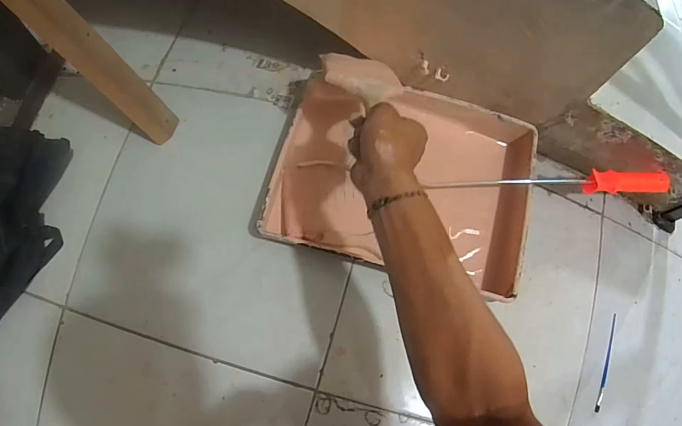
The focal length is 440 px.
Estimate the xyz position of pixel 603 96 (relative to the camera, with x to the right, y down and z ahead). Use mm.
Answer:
(368, -183, 518)

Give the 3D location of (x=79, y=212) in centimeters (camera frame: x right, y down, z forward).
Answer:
(-41.0, -1.9, 60.2)

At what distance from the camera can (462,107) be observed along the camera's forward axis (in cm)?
62.9

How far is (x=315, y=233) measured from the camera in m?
0.579

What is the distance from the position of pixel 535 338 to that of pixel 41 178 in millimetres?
785

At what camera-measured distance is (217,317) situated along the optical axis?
1.872ft

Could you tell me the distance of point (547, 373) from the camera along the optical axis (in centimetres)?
57.8

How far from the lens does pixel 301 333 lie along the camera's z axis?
0.568m

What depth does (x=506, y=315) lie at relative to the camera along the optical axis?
1.951 feet

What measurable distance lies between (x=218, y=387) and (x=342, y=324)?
0.192 meters

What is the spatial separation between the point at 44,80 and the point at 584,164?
975 mm

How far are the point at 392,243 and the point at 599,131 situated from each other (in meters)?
0.427

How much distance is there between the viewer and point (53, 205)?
0.604 m

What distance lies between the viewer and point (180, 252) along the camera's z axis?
597mm

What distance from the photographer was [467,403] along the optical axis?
0.974 feet

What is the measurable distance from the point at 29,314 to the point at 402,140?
1.989 ft

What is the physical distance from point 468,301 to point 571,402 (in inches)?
16.63

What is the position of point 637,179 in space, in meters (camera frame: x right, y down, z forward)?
(0.465, -0.079, 0.566)
